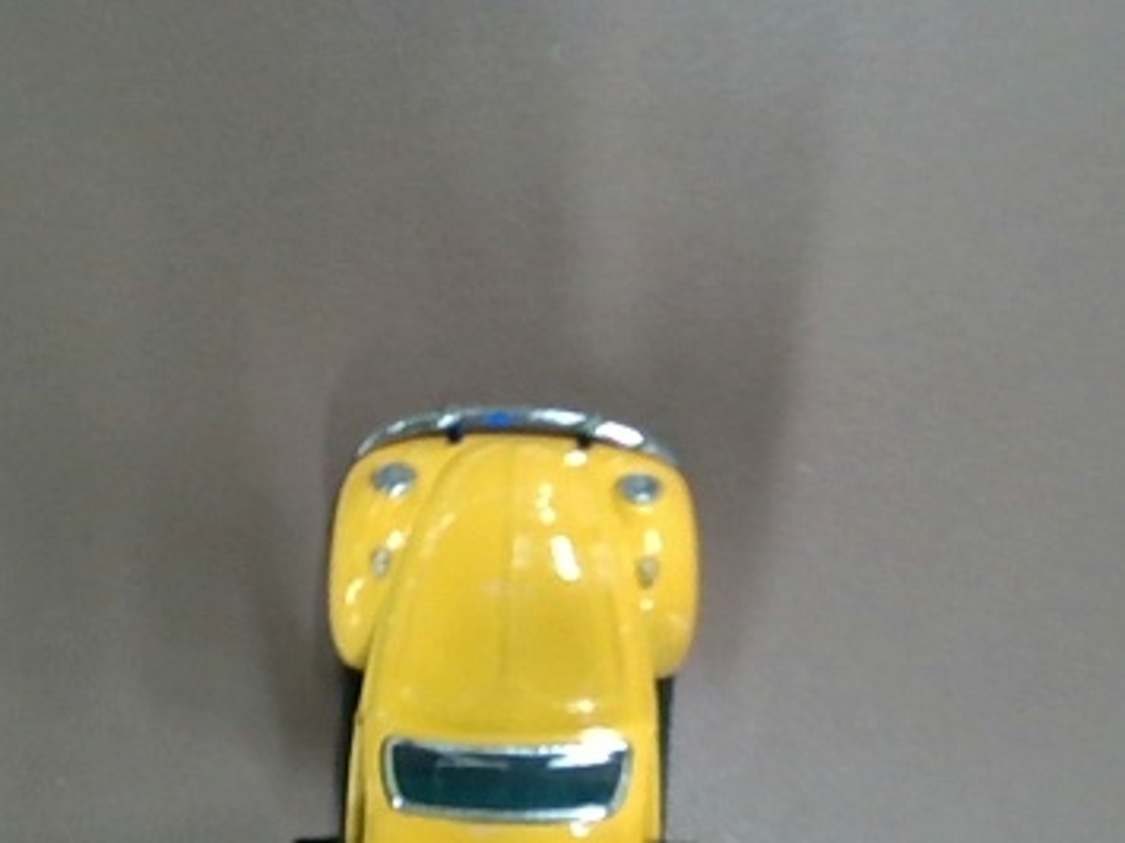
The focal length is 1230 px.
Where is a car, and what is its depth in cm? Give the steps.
Position in the image: (505, 816)
Edges: (347, 797), (660, 797)
Size in the image = 660 − 347 = 313 px
Physical size ≈ 3.7 cm
Distance = focal length × physical size ÷ size in the image = 1230 × 3.7 ÷ 313 = 14.5 cm
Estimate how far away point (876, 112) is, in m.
0.16
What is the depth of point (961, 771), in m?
0.18
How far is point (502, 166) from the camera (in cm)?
15.8
